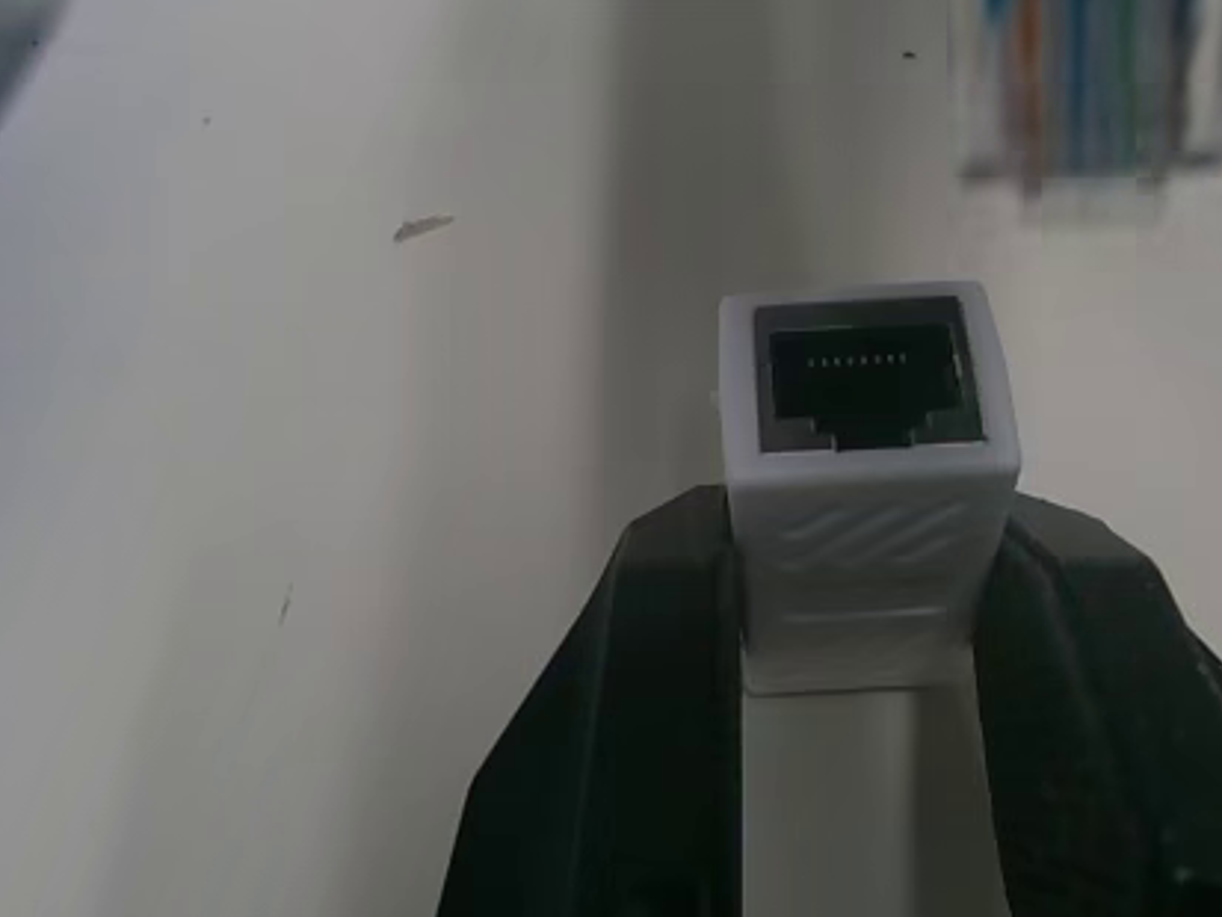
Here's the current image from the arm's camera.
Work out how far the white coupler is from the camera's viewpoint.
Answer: 0.079 meters
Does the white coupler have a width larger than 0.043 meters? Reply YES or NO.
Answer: NO
